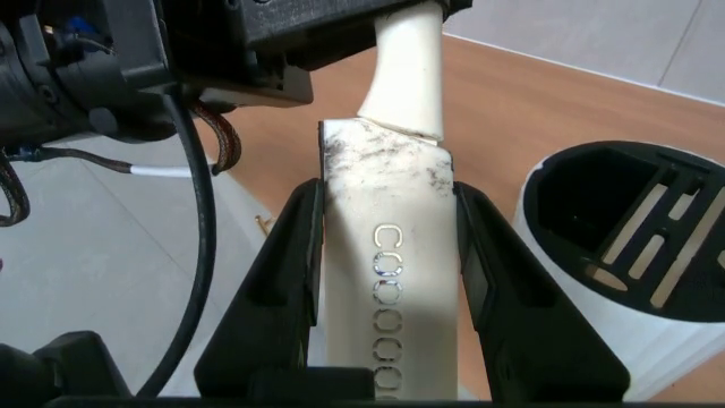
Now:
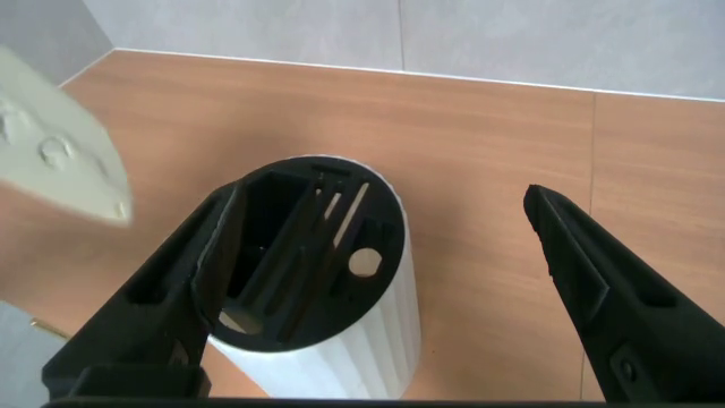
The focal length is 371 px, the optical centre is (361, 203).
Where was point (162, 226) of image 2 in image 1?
hidden
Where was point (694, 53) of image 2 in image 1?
out of view
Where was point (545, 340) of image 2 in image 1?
out of view
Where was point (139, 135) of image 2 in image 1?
[363, 88]
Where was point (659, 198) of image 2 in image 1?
out of view
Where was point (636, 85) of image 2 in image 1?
out of view
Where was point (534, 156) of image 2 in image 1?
out of view
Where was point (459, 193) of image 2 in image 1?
hidden
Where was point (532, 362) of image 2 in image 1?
out of view
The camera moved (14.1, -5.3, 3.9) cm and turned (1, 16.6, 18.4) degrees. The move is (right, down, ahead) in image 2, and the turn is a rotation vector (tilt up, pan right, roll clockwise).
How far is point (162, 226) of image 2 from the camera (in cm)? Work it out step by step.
Same point in image 1: hidden, so can't triangulate
Depth ≈ 55.2 cm
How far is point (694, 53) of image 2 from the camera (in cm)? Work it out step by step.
Same point in image 1: out of view, so can't triangulate
Depth ≈ 47.4 cm
